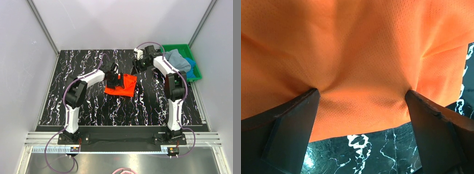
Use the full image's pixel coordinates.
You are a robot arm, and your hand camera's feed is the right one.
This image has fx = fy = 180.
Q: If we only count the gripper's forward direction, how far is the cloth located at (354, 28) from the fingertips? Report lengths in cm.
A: 1.8
